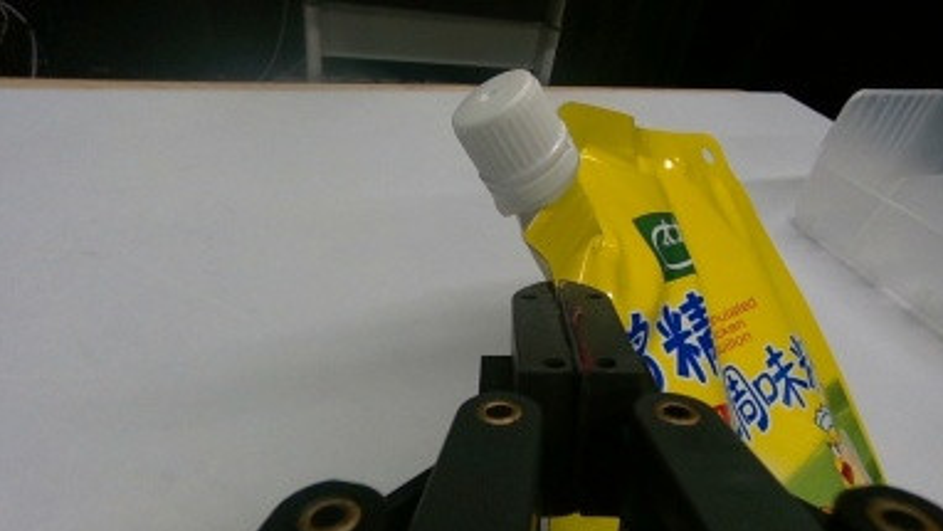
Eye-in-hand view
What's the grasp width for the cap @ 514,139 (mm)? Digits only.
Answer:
23
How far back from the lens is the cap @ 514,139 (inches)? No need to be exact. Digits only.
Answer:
5
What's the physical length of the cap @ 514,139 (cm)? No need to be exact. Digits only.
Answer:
3
